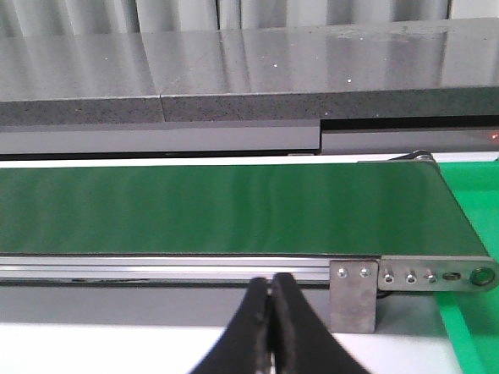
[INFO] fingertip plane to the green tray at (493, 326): 0.163m
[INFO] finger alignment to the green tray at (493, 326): 0.165m to the right; 0.133m down
